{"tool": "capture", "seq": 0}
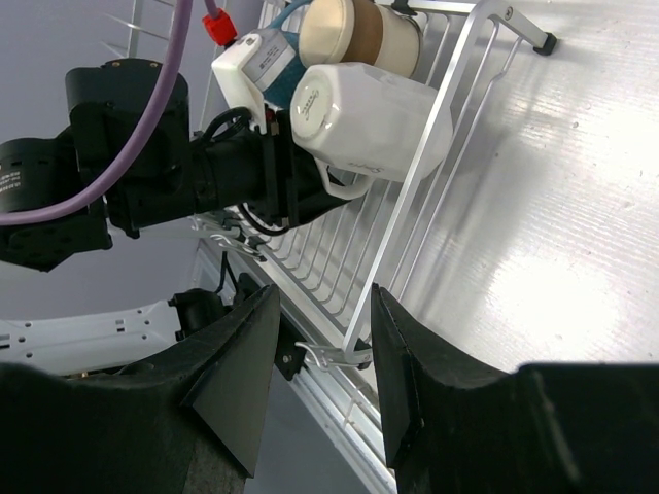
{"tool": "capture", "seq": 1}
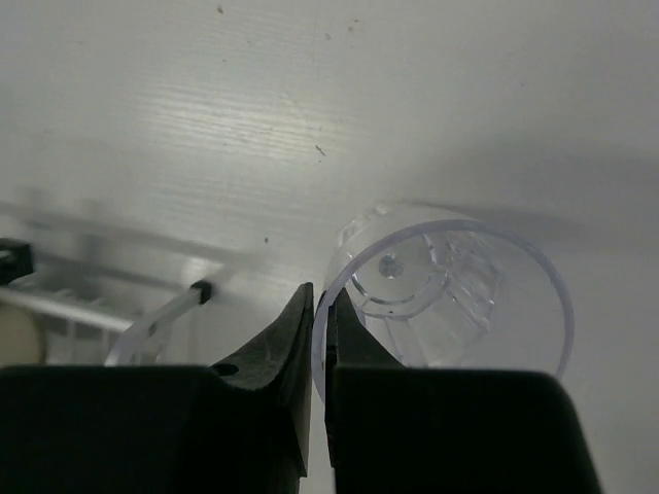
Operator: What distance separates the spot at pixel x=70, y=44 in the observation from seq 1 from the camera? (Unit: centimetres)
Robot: About 23.8 cm
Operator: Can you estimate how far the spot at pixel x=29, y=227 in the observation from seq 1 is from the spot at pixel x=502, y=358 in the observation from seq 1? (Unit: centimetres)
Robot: About 32.5 cm
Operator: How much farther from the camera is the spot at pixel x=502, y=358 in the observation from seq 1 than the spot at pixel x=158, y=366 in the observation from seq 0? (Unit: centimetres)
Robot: 18.1 cm
